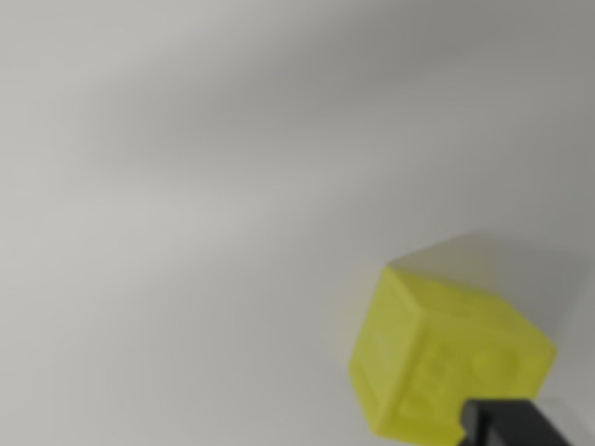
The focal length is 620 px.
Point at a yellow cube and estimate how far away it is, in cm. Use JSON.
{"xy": [440, 343], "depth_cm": 22.7}
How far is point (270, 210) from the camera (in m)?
0.27
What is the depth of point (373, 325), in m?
0.26
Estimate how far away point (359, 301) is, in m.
0.28
